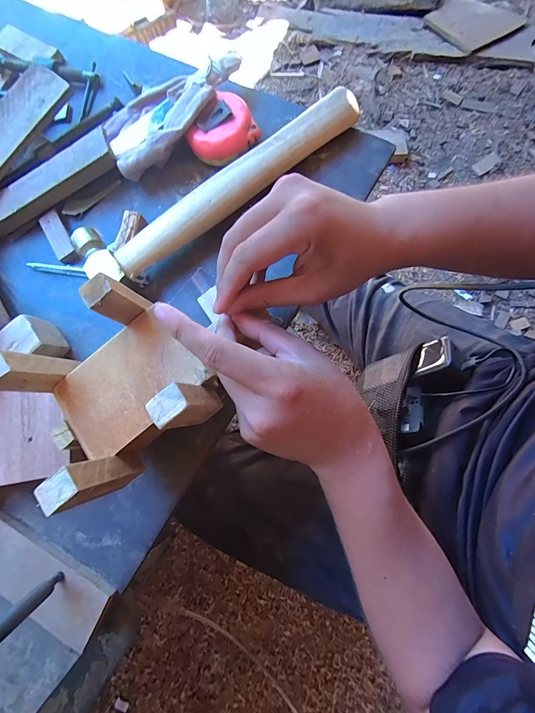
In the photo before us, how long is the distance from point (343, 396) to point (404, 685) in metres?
0.235

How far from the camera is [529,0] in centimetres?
128.3

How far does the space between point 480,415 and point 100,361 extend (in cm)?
37.6

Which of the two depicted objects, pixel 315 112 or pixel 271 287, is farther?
pixel 315 112

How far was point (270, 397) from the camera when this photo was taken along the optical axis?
0.186 meters

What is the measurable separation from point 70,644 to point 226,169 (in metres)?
0.416

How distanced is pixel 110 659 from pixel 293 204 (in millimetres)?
341

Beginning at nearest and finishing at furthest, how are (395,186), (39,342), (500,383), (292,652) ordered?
(39,342)
(500,383)
(292,652)
(395,186)

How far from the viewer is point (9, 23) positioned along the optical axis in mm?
398

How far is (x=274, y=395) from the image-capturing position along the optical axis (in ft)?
0.605

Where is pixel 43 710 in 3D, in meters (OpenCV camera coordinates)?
(-0.133, 0.211, 0.195)

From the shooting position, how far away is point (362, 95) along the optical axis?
3.973 ft

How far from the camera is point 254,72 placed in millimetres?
1457

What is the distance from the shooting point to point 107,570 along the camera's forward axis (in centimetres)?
27.4

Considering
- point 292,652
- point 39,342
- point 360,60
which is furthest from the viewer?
point 360,60

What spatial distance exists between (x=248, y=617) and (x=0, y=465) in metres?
0.840

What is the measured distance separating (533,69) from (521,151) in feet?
1.155

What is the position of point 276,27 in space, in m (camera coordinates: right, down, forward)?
(0.037, -1.391, 1.383)

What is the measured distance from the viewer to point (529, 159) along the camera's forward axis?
113.2cm

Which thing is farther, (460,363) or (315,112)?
(460,363)

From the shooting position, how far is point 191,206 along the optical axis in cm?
29.4

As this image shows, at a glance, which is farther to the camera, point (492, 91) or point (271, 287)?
point (492, 91)

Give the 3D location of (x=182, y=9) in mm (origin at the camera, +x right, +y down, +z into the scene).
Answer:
(-353, -1444, 1363)
